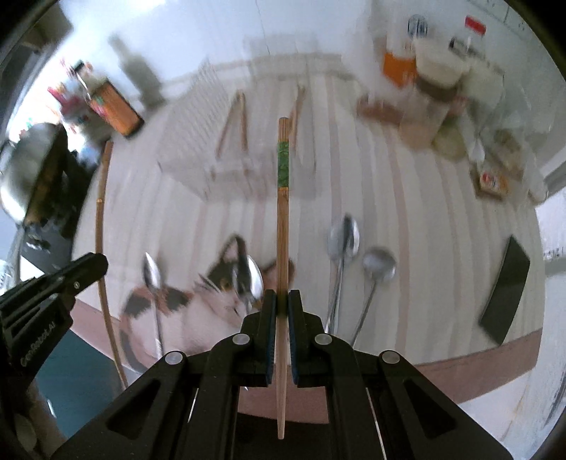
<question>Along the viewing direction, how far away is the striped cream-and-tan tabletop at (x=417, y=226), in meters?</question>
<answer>Approximately 0.237 meters</answer>
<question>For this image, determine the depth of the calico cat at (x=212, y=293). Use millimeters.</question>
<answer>Approximately 256 millimeters</answer>
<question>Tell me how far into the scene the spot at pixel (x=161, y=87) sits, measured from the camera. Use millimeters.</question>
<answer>Approximately 349 millimeters</answer>
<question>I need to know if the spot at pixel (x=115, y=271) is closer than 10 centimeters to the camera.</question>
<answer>No</answer>
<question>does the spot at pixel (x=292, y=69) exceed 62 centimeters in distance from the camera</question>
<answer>No</answer>
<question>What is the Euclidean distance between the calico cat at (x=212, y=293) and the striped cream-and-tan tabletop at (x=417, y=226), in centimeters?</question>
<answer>Approximately 27.2 centimeters</answer>
